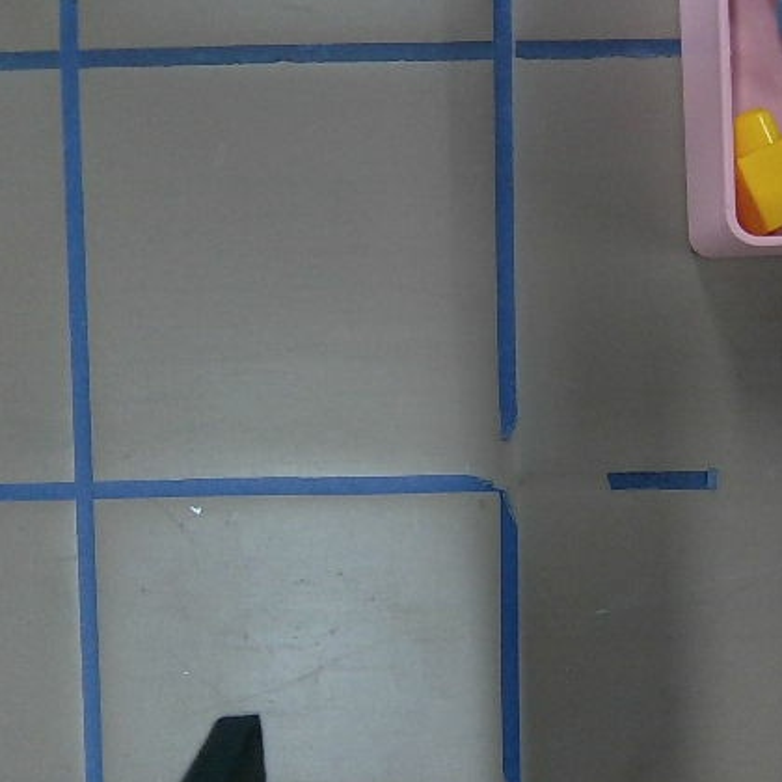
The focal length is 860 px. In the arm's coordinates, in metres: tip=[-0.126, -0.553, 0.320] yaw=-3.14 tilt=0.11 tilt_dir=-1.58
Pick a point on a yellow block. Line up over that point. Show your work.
Yellow block: at (777, 172)
Going straight down, the gripper lands at: (493, 519)
Error right in the picture: about 0.138 m
Error up in the picture: about 0.174 m
Picture right, in the arm's axes = (cos(yaw), sin(yaw)) = (cos(-3.14), sin(-3.14)) = (-1.000, -0.002)
Picture up, in the arm's axes = (-sin(yaw), cos(yaw)) = (0.002, -1.000)
Move = error right * picture right + error up * picture up = 0.138 * (-1.000, -0.002) + 0.174 * (0.002, -1.000) = (-0.138, -0.174) m
Target = tip + move = (-0.126, -0.553) + (-0.138, -0.174) = (-0.264, -0.727) m
Length of the move = sqrt((-0.138)^2 + (-0.174)^2) = 0.222 m
Lined up before the move (within 0.02 m)? 0.222 >= 0.02, so no
